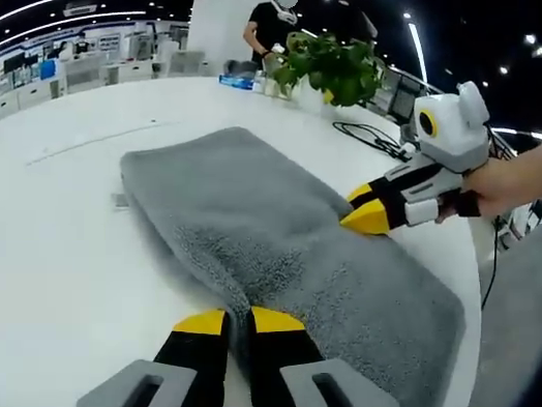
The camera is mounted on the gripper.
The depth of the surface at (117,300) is 4.0 in.
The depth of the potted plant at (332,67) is 21.3 in.
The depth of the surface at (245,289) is 4.6 in.
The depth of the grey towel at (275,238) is 6.0 in.
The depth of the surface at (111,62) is 67.9 in.
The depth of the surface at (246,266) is 5.0 in.
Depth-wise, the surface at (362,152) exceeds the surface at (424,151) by 10.3 in.
